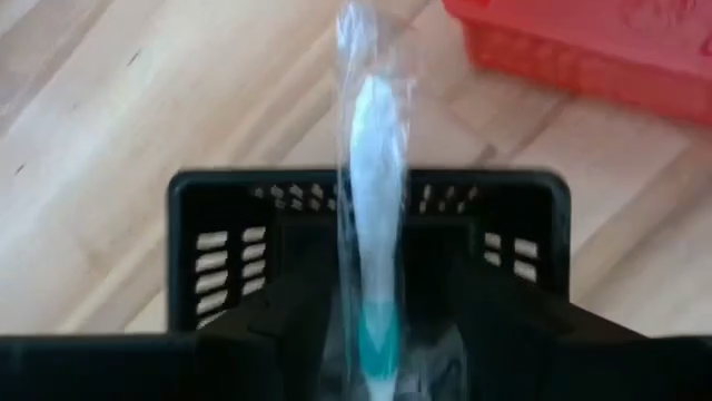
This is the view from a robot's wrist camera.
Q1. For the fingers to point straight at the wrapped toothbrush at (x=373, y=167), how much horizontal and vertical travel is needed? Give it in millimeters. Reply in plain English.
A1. 7 millimetres to the left and 33 millimetres up to line up with the wrapped toothbrush at (x=373, y=167).

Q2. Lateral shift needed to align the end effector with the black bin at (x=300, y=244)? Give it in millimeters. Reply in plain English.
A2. Close to 35 millimetres to the left.

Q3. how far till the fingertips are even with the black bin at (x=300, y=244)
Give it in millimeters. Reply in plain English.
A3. Estimated 42 millimetres.

